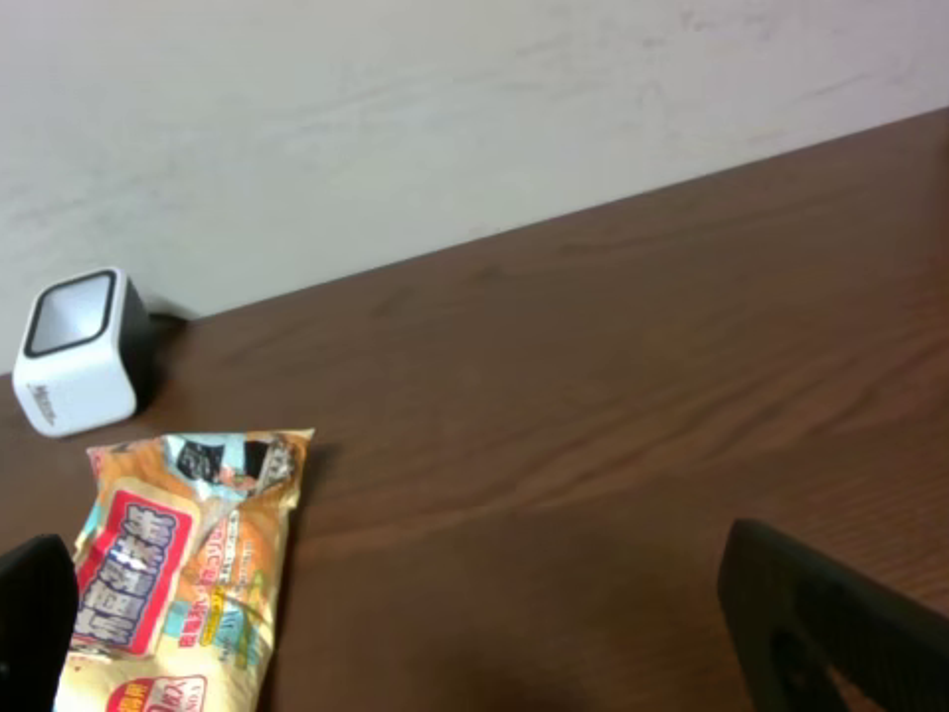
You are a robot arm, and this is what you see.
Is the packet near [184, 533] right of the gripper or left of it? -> Left, that's it.
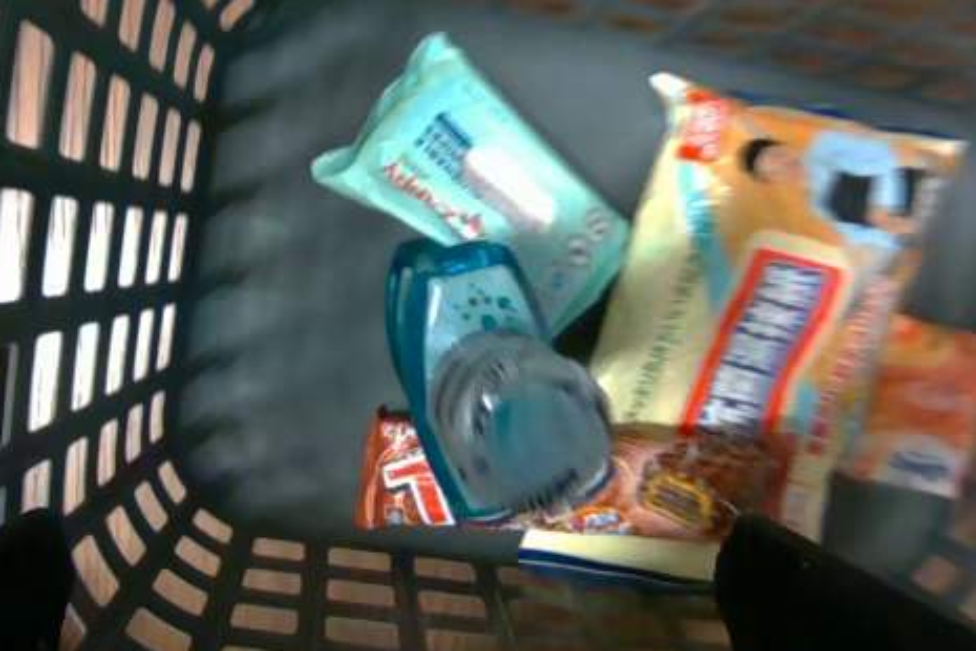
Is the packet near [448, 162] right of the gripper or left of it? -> Right, that's it.
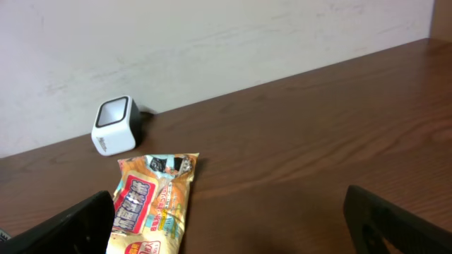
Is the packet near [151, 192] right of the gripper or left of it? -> Left, that's it.
